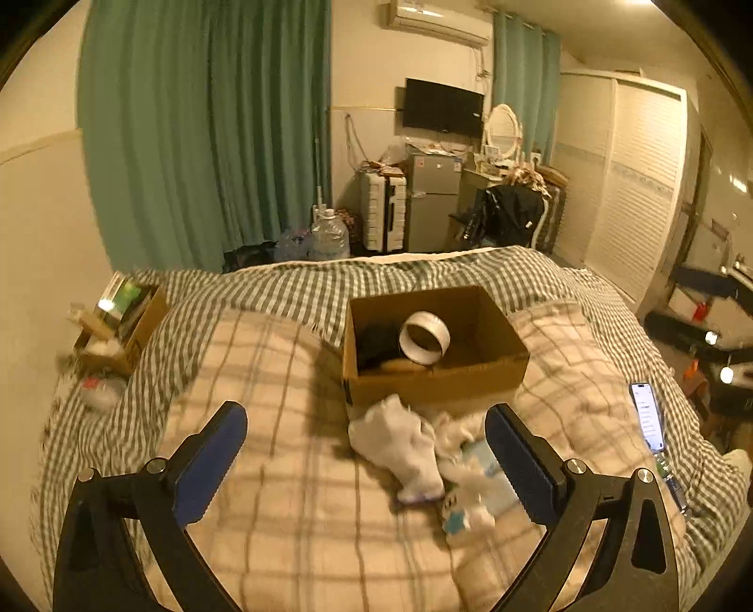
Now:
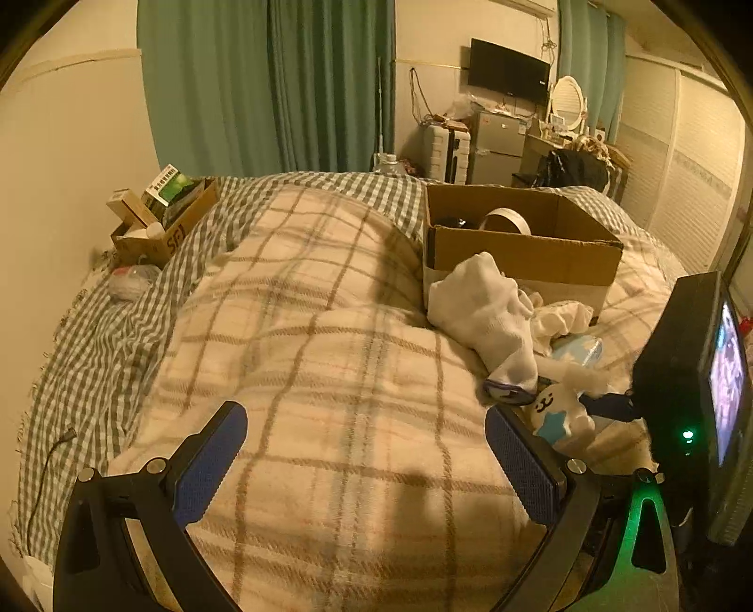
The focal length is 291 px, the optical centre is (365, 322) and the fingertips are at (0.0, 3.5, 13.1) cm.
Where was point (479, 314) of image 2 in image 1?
[386, 452]
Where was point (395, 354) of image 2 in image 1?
[323, 492]
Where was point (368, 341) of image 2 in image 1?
[303, 485]
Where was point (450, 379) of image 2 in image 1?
[366, 503]
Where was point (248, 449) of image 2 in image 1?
[238, 568]
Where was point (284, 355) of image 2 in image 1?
[247, 499]
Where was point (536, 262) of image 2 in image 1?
[443, 389]
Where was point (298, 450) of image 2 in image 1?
[267, 565]
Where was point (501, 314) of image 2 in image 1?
[404, 450]
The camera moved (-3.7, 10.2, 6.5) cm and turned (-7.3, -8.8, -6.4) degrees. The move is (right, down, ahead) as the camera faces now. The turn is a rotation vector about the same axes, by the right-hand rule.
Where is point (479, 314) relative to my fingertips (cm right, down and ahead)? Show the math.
Same point in image 1: (386, 452)
Lens distortion: too large to triangulate
Depth: about 21.0 cm
Right of the camera: about 8.7 cm
Down from the camera: about -0.6 cm
Offset = (right, down, depth) - fingertips = (8.7, -0.6, 21.0) - (0.0, 3.5, 13.1) = (8.7, -4.1, 7.9) cm
If I closed now, would that point be between the fingertips? no
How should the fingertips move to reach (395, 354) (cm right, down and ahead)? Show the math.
Same point in image 1: (323, 492)
Lens distortion: too large to triangulate
Depth: about 19.5 cm
Right of the camera = (x - centre x) * depth / focal length = (395 - 365) * 19.5 / 291 = 2.0 cm
Down from the camera = (y - centre y) * depth / focal length = (354 - 322) * 19.5 / 291 = 2.1 cm
Offset = (right, down, depth) - fingertips = (2.0, 2.1, 19.5) - (0.0, 3.5, 13.1) = (2.0, -1.4, 6.4) cm
If I closed now, would that point be between the fingertips? no
